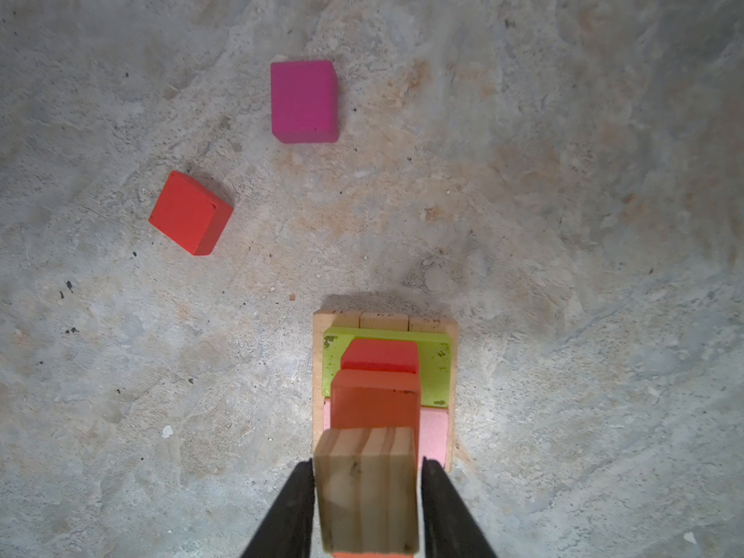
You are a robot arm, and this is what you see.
Prompt: As a shutter curtain closes across the frame starting from the left, which is hidden last, the red cube near (x=189, y=215) or the magenta cube near (x=304, y=82)?
Response: The magenta cube

Prompt: If I widen the canvas only on the side opposite where the red cube near (x=189, y=215) lies relative to the gripper, do I extend the right or left edge?
Response: Right

Prompt: If you tore the picture into two strips with a vertical tear separating the magenta cube near (x=304, y=82) from the lime-green brick near (x=434, y=343), which strip would the lime-green brick near (x=434, y=343) be on, the right or left strip?
Response: Right

